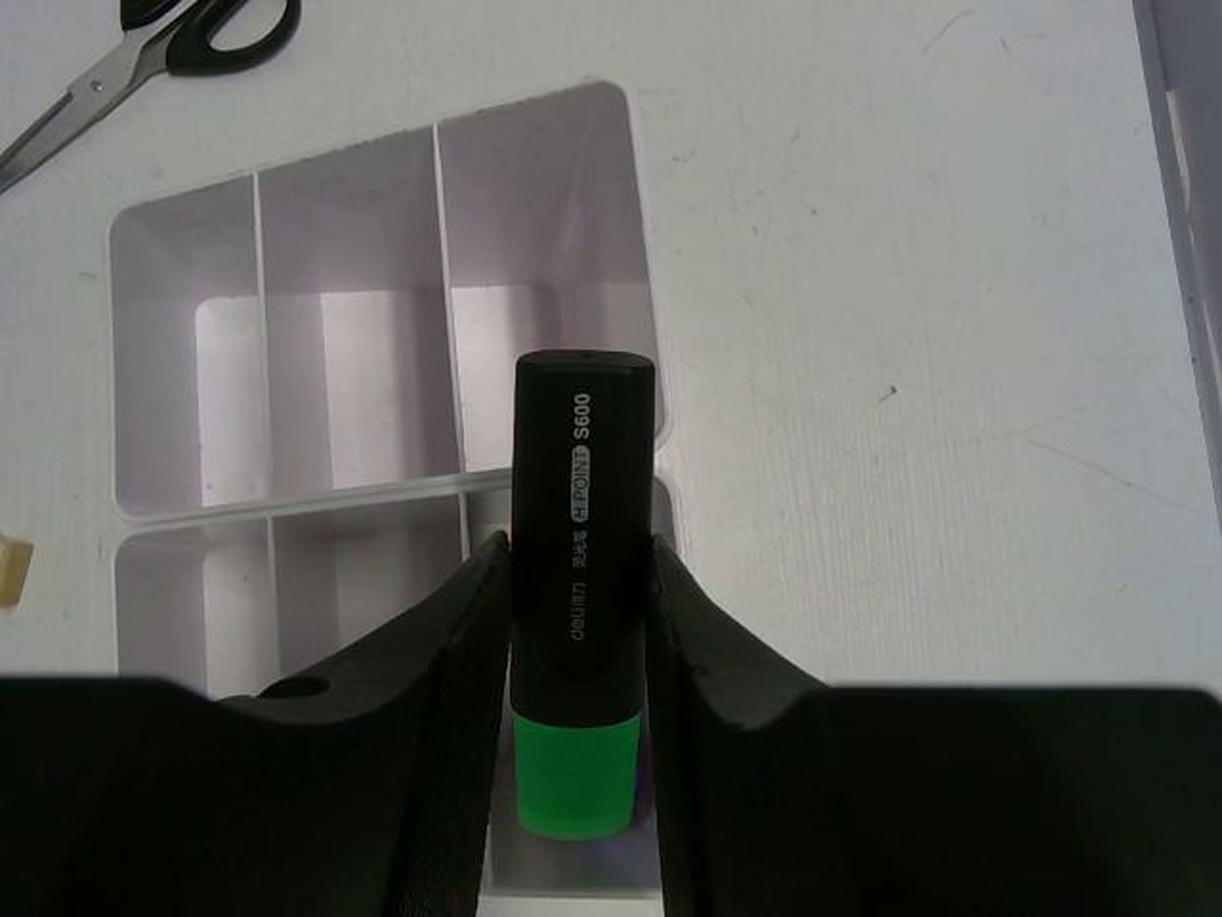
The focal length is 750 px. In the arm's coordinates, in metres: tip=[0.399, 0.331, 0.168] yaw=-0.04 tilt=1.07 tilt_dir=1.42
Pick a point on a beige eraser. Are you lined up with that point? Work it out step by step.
Beige eraser: at (14, 553)
Spot straight below the gripper: (579, 553)
Gap right in the picture ≈ -0.174 m
Gap up in the picture ≈ 0.004 m
Picture right, in the arm's axes = (cos(yaw), sin(yaw)) = (cos(-0.04), sin(-0.04)) = (0.999, -0.040)
Picture up, in the arm's axes = (-sin(yaw), cos(yaw)) = (0.040, 0.999)
Move = gap right * picture right + gap up * picture up = -0.174 * (0.999, -0.040) + 0.004 * (0.040, 0.999) = (-0.174, 0.011) m
New position = tip + move = (0.399, 0.331) + (-0.174, 0.011) = (0.225, 0.342) m
Distance to move = sqrt((-0.174)^2 + 0.011^2) = 0.174 m
Lined up (within 0.02 m)? 0.174 >= 0.02, so no
